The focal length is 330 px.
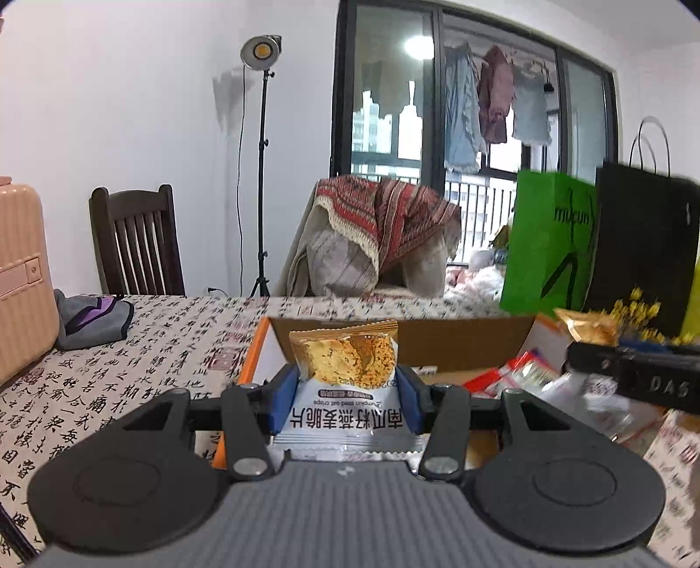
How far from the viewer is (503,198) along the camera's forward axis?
139.93 inches

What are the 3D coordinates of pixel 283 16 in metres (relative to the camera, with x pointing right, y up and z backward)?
(-0.368, 1.590, -1.362)

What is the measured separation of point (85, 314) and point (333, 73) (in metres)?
1.81

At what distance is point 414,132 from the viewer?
203.1 centimetres

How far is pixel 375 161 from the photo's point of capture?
2.10 meters

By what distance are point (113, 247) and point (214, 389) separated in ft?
1.89

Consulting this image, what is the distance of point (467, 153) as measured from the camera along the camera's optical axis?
7.545 feet

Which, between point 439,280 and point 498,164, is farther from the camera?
point 498,164

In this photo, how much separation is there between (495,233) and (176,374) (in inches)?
148.63

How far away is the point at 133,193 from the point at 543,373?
97.5 centimetres

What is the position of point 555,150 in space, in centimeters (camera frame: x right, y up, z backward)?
(206.7, 140.2, -255.0)

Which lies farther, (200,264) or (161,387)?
(200,264)

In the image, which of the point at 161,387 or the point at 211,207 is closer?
the point at 161,387

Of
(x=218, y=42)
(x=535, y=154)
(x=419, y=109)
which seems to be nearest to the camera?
(x=218, y=42)

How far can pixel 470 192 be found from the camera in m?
3.43

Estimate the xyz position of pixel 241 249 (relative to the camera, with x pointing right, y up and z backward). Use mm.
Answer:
(-568, 224, -1689)

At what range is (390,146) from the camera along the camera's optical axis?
2.09 m

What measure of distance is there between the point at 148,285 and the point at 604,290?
1.15 meters

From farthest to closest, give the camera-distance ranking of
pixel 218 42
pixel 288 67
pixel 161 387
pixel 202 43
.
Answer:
pixel 288 67, pixel 218 42, pixel 202 43, pixel 161 387

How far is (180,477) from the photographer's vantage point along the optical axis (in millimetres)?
50

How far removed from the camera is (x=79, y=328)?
14.35 inches

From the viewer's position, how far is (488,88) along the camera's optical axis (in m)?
2.19

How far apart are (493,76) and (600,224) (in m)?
2.49
